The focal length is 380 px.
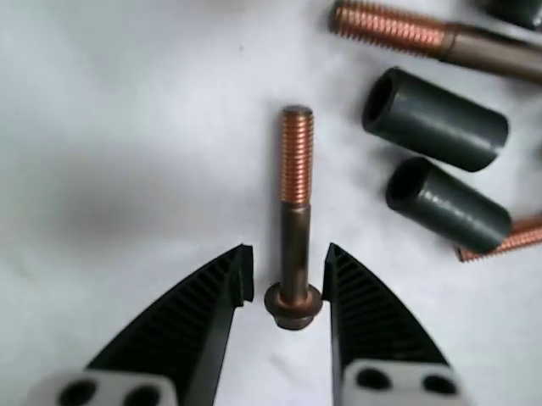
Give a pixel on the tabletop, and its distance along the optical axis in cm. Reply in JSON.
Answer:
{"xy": [128, 127], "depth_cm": 11.4}

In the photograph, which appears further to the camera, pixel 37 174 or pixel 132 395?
pixel 37 174

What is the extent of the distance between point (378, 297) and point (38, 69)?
11.1 cm

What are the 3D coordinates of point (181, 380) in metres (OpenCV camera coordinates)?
(-0.018, 0.036, 0.077)

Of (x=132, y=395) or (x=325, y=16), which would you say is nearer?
(x=132, y=395)

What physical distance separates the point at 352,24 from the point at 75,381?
9.9 cm

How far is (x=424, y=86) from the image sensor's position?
0.096 metres

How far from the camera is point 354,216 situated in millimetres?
131

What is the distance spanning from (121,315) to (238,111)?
9.3 cm

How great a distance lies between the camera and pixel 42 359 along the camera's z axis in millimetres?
160

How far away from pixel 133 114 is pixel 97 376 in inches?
2.78

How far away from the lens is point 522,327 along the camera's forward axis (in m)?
0.160

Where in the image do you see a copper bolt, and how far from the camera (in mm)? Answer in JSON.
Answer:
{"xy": [296, 187], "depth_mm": 116}

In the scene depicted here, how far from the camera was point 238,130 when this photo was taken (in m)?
0.115

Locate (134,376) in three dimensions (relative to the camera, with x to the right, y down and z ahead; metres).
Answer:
(-0.027, 0.034, 0.075)

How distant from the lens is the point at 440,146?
101 mm

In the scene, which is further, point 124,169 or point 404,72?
point 124,169

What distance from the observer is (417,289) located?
14.8 centimetres

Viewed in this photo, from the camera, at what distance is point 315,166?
0.122 metres
